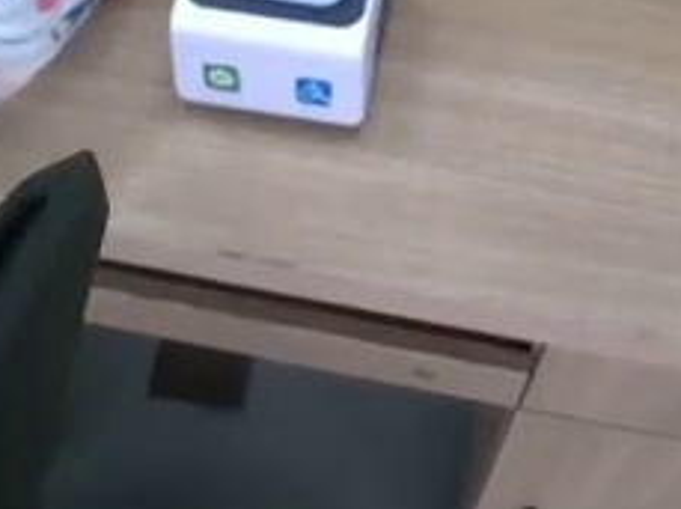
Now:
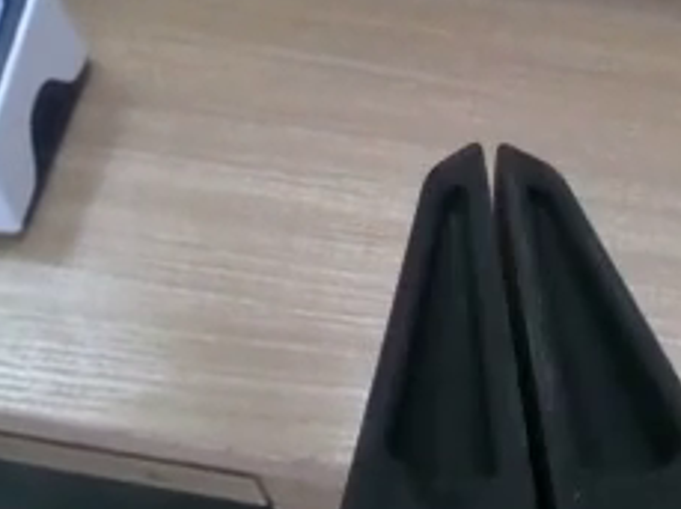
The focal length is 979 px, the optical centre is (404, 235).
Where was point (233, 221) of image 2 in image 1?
[547, 129]
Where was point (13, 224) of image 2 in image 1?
[357, 117]
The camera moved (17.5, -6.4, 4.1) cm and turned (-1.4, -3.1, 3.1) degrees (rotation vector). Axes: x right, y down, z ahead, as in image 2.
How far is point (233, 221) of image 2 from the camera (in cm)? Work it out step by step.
Match in image 1: (547, 129)
Lens distortion: small
With the camera's turn undone = (547, 129) rotated by (1.4, 3.1, -3.1) degrees = (595, 95)
Shift in x = 595 - 233 = 362 px
Pixels from centre = 595 - 404 = 191 px
Depth = (focal length · move right - pixels from centre · move ahead) / shift = (979 · 17.5 - 191 · 4.1) / 362 = (17132.5 - 783.1) / 362 = 16349.4 / 362 = 45.2 cm
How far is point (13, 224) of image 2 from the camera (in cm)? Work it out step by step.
Match in image 1: (357, 117)
Lens distortion: small
With the camera's turn undone = (357, 117) rotated by (1.4, 3.1, -3.1) degrees = (403, 94)
Shift in x = 403 - 13 = 390 px
Pixels from centre = 403 - 404 = -1 px
Depth = (focal length · move right - pixels from centre · move ahead) / shift = (979 · 17.5 - (-1) · 4.1) / 390 = (17132.5 - (-4.1)) / 390 = 17136.6 / 390 = 43.9 cm
